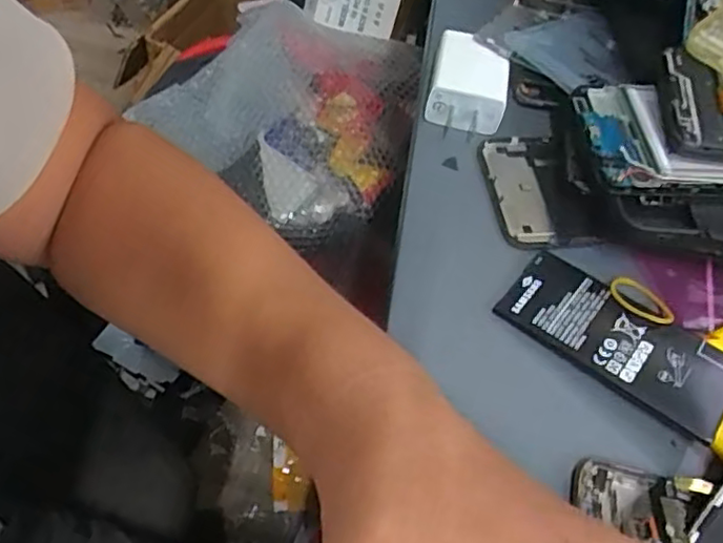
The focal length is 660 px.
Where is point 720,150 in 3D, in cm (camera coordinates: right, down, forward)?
(16.1, -5.4, 29.6)

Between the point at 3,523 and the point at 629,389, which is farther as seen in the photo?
the point at 3,523

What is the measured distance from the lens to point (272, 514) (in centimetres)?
92.5

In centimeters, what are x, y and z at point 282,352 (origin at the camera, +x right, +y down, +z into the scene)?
(-2.8, 2.8, 23.0)

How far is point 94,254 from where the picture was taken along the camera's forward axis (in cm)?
31.4

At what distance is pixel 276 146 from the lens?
785mm

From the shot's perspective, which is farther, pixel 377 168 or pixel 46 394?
pixel 377 168

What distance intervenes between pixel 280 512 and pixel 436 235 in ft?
2.270

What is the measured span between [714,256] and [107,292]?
0.942 feet

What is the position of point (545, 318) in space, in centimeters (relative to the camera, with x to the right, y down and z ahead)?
(8.0, 2.1, 28.8)

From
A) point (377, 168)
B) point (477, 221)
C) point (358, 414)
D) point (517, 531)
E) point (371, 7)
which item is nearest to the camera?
point (517, 531)

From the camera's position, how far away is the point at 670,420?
0.264m

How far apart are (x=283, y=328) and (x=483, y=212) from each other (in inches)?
5.44

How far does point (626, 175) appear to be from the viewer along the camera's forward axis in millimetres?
290

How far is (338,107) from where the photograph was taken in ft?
2.584

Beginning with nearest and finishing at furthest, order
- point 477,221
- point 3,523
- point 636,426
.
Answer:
point 636,426 → point 477,221 → point 3,523

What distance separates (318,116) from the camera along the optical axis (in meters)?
0.792

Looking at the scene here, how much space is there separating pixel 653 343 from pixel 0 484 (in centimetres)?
45.8

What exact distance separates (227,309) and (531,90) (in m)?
0.218

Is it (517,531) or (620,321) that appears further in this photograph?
(620,321)

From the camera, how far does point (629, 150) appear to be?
30.0 centimetres

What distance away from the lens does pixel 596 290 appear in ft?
0.975

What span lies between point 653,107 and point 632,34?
8.9cm
